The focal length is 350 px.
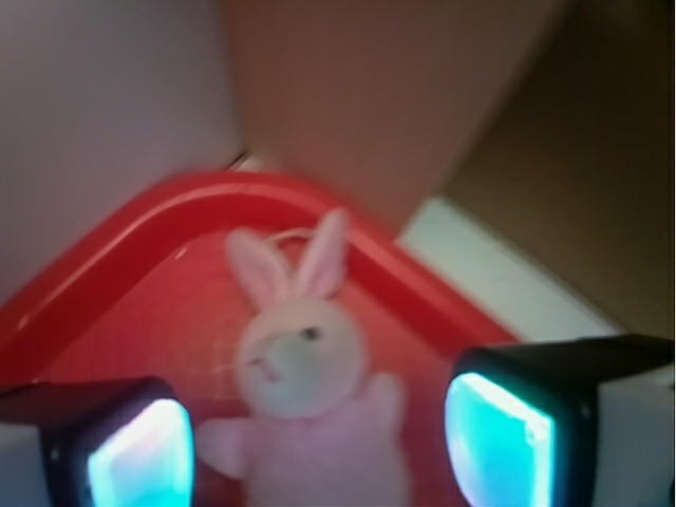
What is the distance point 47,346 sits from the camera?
114mm

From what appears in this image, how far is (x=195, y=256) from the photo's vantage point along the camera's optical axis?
135 millimetres

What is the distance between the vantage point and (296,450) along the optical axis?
3.51 inches

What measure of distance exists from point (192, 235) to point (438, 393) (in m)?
0.108

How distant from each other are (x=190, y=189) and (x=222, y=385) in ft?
0.234

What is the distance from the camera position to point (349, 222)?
4.94 inches

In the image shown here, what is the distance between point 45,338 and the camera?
0.112m

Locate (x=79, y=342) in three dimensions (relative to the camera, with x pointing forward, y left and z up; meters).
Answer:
(0.122, 0.088, -0.031)

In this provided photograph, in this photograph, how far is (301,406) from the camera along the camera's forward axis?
0.305 feet

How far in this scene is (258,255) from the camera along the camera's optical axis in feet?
0.399

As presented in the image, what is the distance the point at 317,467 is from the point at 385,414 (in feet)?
0.075

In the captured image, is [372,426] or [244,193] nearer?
[372,426]

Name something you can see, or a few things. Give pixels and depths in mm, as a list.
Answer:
- bunny [305,406]: 93 mm

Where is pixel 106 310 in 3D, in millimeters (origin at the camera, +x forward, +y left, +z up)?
(126, 80, -19)

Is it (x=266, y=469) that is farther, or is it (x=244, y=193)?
(x=244, y=193)

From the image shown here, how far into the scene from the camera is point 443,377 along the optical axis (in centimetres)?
11.9

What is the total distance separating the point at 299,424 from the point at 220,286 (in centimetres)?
5.9
